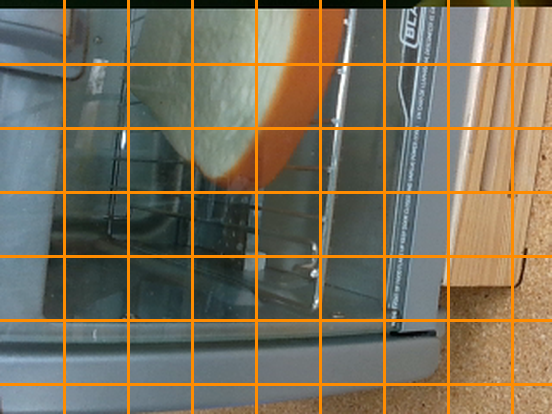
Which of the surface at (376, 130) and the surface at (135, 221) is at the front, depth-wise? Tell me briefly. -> It looks like the surface at (376, 130) is nearer.
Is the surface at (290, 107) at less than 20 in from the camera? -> Yes.
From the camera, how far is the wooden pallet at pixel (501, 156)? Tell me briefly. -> Around 9.7 in.
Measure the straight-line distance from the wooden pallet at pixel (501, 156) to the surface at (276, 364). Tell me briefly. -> Roughly 5.7 in.
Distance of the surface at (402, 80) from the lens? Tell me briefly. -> Depth: 8.8 in.
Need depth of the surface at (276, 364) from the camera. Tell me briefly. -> Roughly 7.1 in.
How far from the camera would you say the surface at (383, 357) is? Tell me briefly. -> Approximately 8.1 in.
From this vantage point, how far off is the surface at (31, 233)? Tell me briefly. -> I'd say 5.9 in.
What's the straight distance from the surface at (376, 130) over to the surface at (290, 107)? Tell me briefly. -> Looks like 2.0 in.
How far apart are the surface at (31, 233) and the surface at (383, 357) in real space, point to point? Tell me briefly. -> I get 5.3 in.
